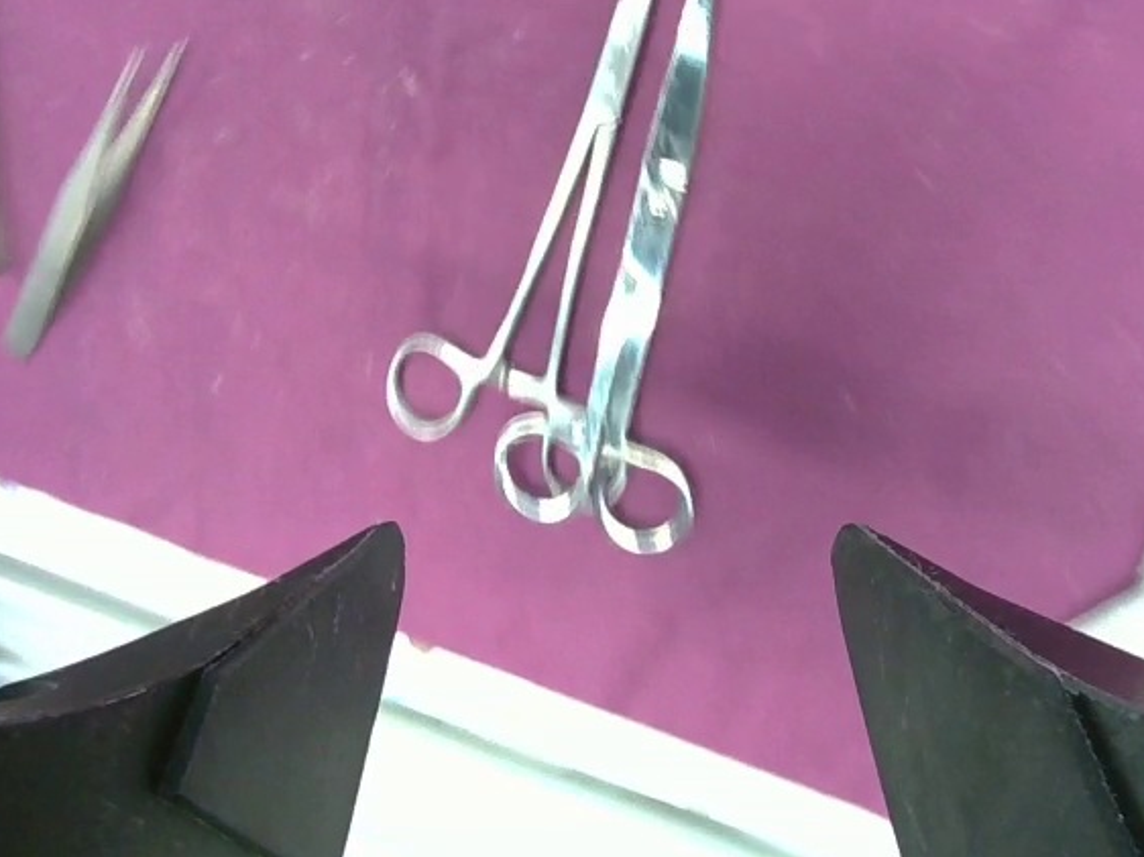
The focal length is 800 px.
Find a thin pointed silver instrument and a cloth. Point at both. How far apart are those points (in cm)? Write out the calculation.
Thin pointed silver instrument: pixel (104, 165), depth: about 22.0 cm
Cloth: pixel (967, 251), depth: about 16.7 cm
Offset in the image plane: about 21.9 cm
Depth offset = 22.0 - 16.7 = 5.3 cm
Total distance = sqrt(offset in the image plane^2 + depth offset^2) = sqrt(21.9^2 + 5.3^2) = 22.5 cm
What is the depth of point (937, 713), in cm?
10.1
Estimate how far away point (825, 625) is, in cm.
21.7
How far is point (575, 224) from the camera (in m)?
0.189
